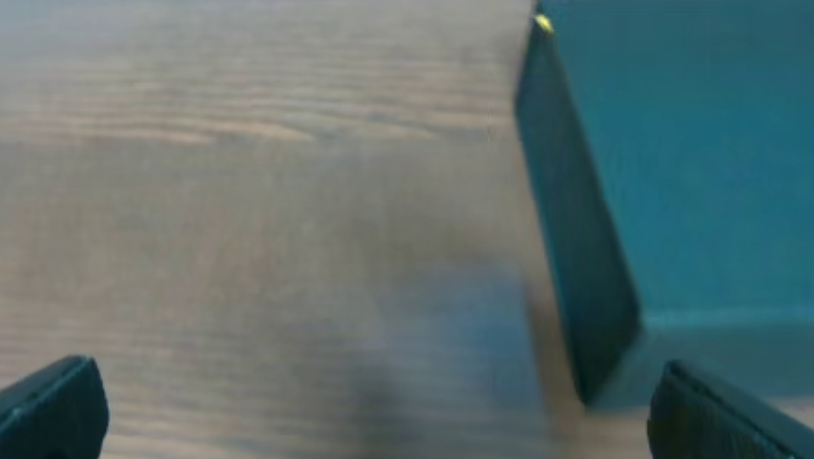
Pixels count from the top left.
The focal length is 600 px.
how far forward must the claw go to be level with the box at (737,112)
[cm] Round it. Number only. 16
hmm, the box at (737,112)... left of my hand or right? right
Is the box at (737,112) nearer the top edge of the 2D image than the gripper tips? yes
